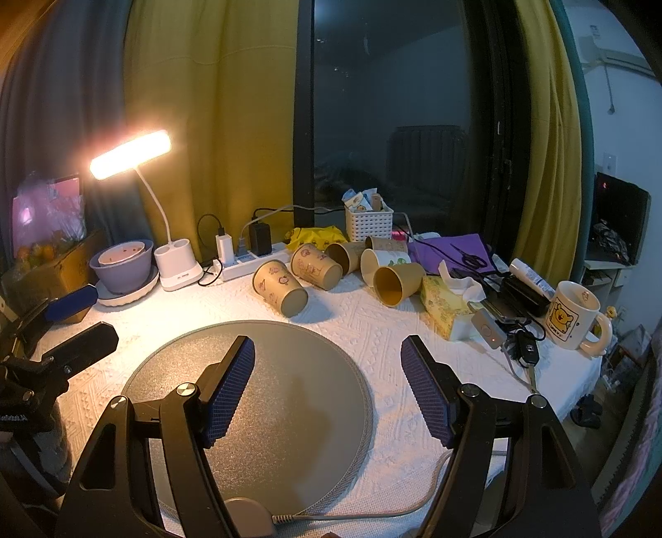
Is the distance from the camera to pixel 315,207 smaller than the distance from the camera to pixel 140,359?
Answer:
no
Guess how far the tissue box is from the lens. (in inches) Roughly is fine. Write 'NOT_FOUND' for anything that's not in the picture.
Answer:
13 inches
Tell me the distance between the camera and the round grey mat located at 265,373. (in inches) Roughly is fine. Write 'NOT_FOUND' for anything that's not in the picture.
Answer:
11 inches
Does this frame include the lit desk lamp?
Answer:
yes
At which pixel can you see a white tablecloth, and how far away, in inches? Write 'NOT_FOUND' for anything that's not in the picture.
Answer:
372,331, 15 inches
